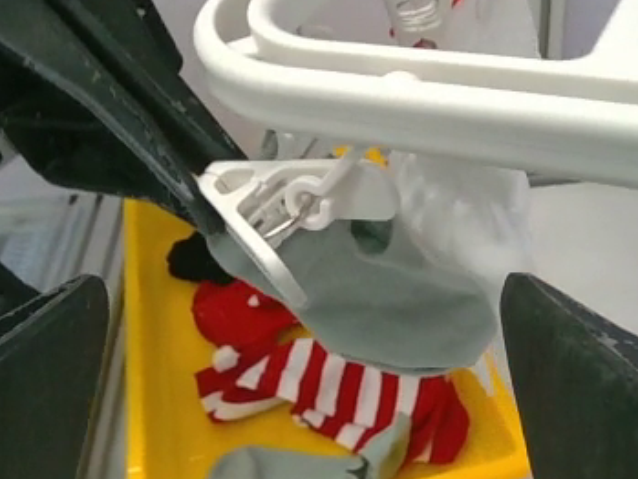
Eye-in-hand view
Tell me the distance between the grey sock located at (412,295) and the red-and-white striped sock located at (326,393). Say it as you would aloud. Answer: Thirty-six centimetres.
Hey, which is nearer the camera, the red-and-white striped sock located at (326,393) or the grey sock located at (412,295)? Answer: The grey sock.
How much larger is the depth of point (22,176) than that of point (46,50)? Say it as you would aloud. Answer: Sixty-one centimetres.
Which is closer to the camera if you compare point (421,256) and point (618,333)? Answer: Point (618,333).
